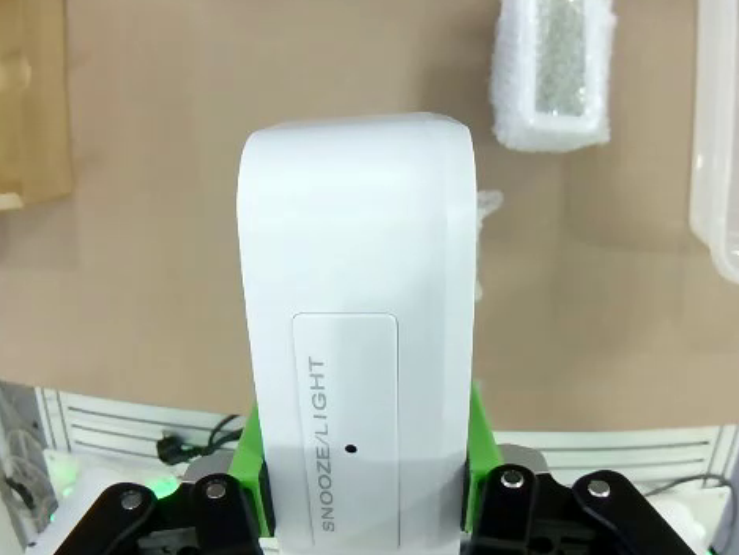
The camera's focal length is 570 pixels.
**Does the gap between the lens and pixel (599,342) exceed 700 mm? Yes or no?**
No

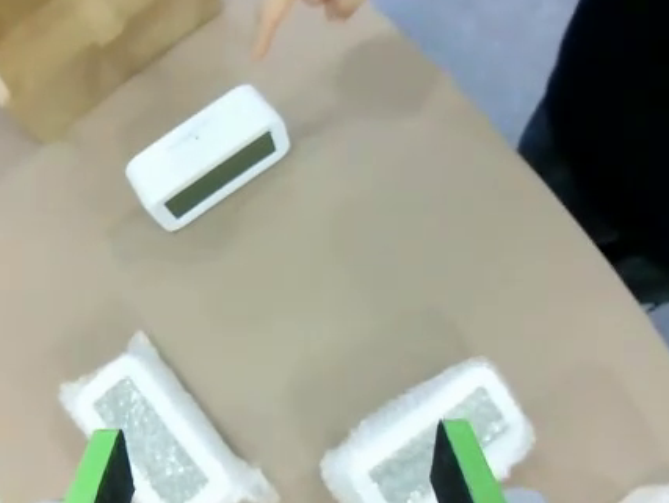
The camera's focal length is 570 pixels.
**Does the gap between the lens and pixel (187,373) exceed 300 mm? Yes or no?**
Yes

